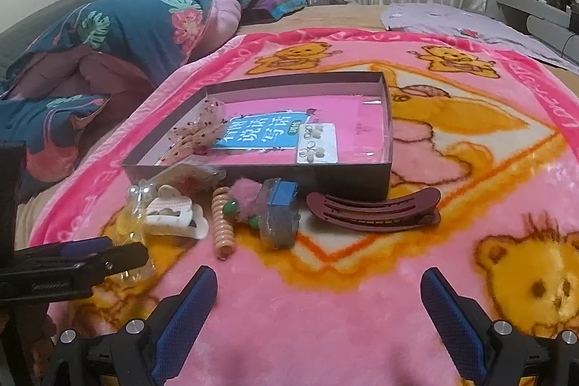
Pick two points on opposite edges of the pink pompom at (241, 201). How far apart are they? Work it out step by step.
Physical span ≈ 3.1 cm
Endpoints: (238, 216), (248, 179)
Span in the image = √((248 - 238)² + (216 - 179)²) = 38 px
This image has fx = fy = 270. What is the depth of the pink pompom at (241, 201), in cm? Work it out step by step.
Distance = focal length × physical span / span in the image = 270 × 3.1 / 38 = 22.0 cm
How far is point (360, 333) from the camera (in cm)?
15.1
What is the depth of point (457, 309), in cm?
8.2
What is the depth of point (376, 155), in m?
0.268
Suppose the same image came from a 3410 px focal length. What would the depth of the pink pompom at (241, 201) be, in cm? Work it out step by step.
Distance = focal length × physical span / span in the image = 3410 × 3.1 / 38 = 278.2 cm
